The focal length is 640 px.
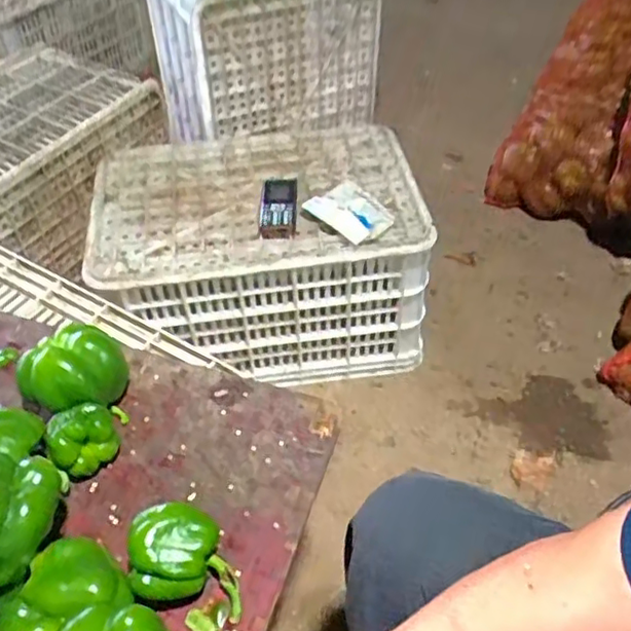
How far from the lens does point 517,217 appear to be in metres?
1.318

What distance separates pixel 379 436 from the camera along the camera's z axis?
996 mm

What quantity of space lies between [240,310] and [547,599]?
0.665 meters

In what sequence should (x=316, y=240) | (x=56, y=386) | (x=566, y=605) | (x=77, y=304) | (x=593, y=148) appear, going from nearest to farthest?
(x=566, y=605), (x=56, y=386), (x=77, y=304), (x=316, y=240), (x=593, y=148)

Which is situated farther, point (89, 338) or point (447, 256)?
point (447, 256)

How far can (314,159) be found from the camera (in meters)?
1.060

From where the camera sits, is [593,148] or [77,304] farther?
[593,148]

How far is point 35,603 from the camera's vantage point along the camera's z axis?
0.468 meters

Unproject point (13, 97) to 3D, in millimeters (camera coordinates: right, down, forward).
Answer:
(-523, -379, 1109)

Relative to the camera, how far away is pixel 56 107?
1094 millimetres

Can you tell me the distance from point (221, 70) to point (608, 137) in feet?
2.248

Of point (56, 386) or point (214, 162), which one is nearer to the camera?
point (56, 386)

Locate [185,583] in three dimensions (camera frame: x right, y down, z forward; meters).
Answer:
(-0.099, 0.205, 0.489)

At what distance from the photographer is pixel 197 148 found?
1090mm

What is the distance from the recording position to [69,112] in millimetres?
1093

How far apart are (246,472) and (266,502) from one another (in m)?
0.035

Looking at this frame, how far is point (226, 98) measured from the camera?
1.127m

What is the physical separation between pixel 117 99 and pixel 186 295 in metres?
0.435

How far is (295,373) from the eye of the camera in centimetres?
105.9

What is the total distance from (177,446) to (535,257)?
2.799 ft

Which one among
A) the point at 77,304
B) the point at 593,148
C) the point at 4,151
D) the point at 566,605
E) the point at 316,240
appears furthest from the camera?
the point at 593,148

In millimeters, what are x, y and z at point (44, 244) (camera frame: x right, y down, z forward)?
(-448, -118, 1059)

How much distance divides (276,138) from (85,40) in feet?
3.174
